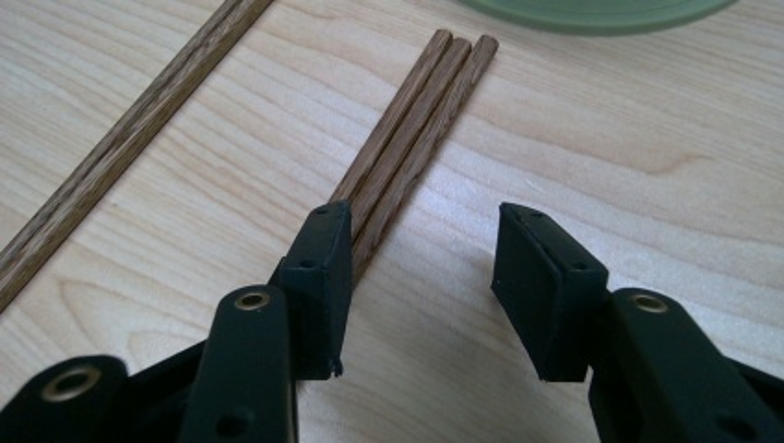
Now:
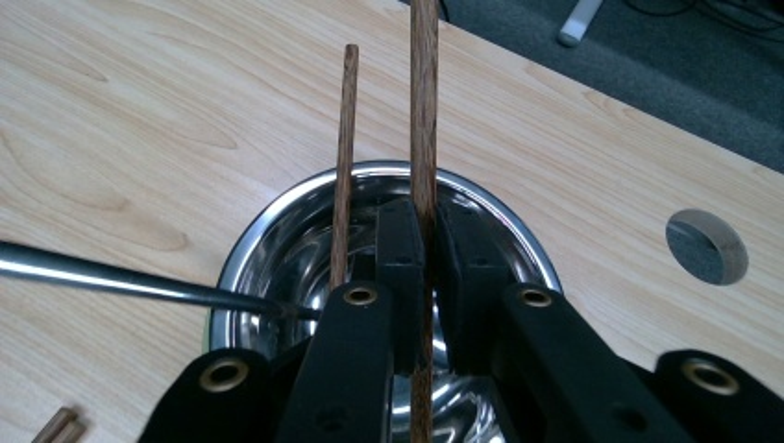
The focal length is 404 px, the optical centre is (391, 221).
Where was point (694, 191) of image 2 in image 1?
out of view
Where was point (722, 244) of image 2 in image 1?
out of view
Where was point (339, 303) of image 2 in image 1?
on the gripper
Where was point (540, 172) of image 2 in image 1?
out of view
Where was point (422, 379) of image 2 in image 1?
on the gripper
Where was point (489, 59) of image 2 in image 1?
out of view
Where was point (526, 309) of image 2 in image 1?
on the gripper
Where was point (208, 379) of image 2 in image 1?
on the gripper
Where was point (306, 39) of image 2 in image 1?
out of view
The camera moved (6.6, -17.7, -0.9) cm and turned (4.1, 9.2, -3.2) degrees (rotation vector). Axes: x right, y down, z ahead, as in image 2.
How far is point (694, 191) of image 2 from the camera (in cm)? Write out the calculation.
In image 1: out of view, so can't triangulate
Depth by eye: about 25.8 cm
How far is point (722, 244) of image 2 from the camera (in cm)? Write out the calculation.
In image 1: out of view, so can't triangulate
Depth by eye: about 24.8 cm
